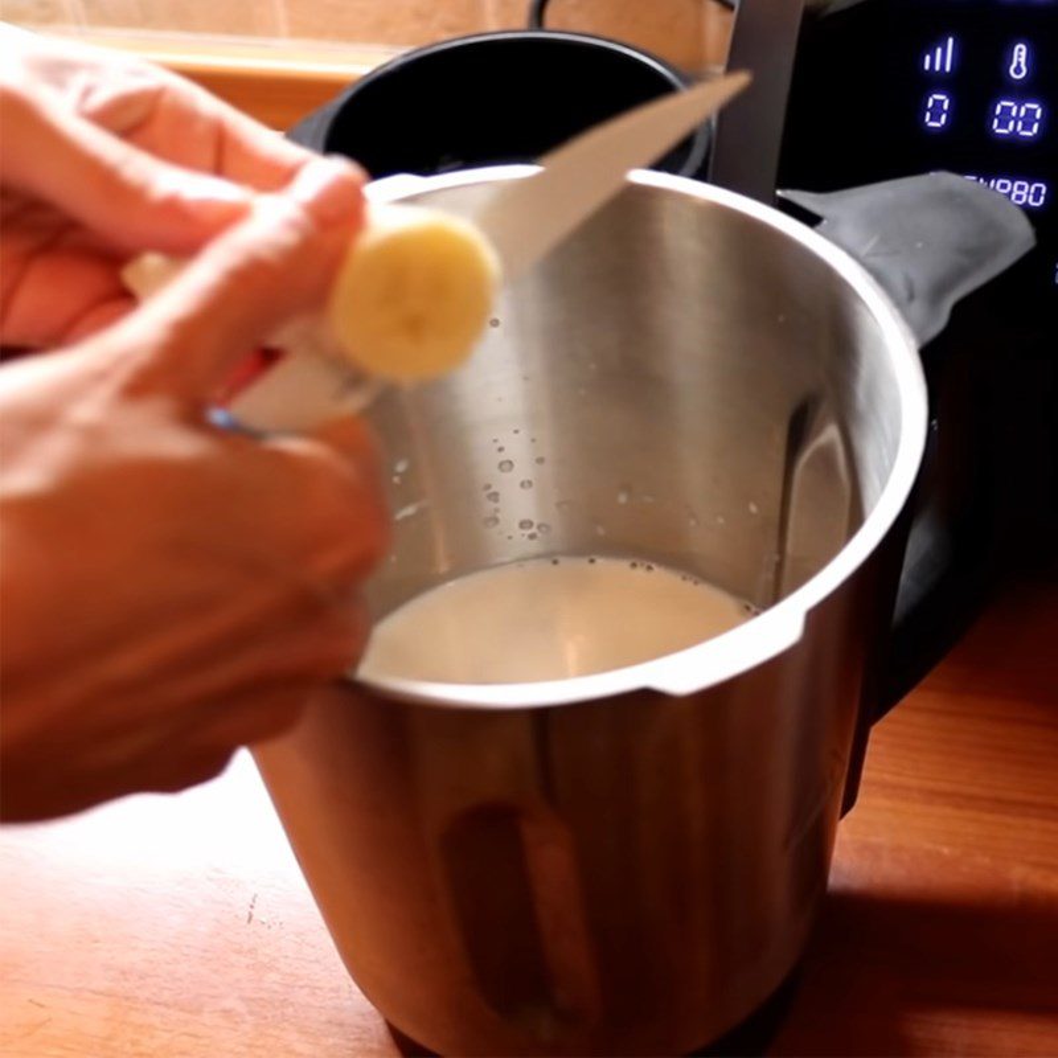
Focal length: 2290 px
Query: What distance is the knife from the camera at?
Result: 53.6 centimeters or so.
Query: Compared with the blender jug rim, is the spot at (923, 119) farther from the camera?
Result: yes
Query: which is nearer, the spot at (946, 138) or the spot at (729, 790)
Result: It looks like the spot at (729, 790) is nearer.
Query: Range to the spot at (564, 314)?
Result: About 75.6 centimeters.
